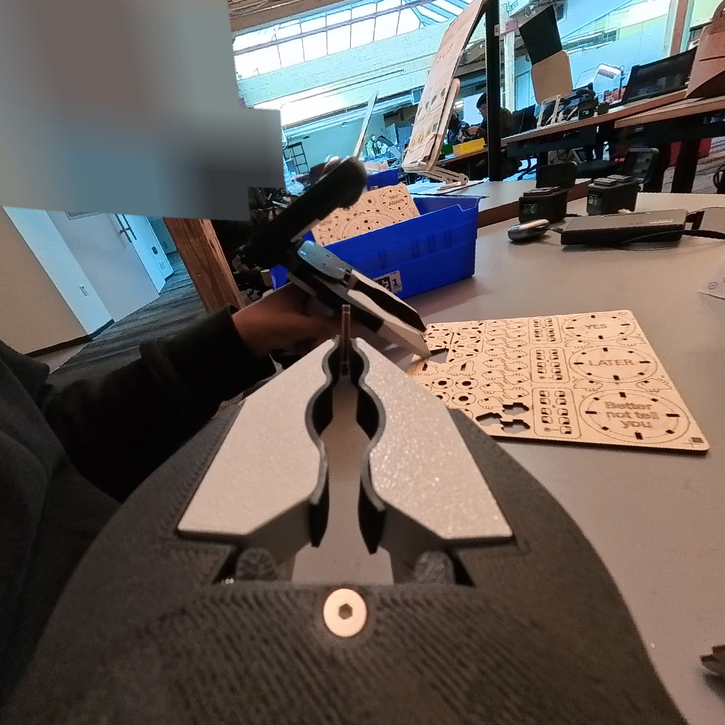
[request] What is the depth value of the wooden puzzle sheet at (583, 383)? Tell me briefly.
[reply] About 265 mm from the camera.
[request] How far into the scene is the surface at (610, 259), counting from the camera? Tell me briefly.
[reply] Roughly 460 mm from the viewpoint.
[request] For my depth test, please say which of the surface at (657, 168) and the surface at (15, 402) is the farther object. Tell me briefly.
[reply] The farther one is the surface at (657, 168).
